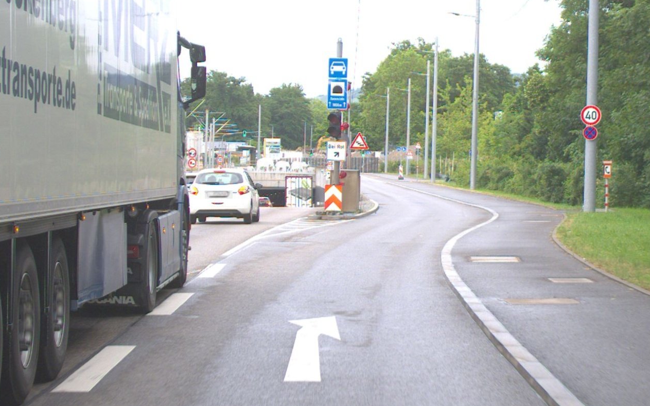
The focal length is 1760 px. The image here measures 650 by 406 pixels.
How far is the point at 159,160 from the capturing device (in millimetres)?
16610

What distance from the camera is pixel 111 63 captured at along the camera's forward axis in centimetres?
1320

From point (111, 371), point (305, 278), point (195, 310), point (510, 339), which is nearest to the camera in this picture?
point (111, 371)

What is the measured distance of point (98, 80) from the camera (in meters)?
12.7

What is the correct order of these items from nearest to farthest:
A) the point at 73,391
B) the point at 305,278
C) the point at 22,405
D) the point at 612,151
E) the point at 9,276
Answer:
the point at 9,276
the point at 22,405
the point at 73,391
the point at 305,278
the point at 612,151

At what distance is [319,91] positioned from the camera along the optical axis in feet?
171

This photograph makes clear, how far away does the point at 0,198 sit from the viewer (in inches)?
364

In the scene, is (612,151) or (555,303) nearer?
(555,303)

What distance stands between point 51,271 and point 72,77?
127 cm

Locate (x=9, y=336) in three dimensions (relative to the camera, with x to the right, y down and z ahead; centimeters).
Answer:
(-181, 76, 1016)

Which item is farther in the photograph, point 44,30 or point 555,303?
point 555,303

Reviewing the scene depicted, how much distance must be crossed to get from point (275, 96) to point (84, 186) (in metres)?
40.4

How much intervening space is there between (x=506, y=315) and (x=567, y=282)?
4.56 metres

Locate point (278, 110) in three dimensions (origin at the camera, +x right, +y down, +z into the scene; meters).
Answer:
(-1.39, -2.72, 52.27)

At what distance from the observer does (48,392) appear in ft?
37.9

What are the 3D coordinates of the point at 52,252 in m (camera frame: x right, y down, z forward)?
(-1.77, 0.32, 11.48)

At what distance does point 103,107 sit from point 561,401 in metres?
4.14

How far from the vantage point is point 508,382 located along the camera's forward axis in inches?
484

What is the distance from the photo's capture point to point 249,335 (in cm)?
1521

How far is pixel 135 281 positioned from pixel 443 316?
3.16 metres

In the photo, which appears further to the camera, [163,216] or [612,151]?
[612,151]

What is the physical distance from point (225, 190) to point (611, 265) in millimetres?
22181

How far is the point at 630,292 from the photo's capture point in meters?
19.5
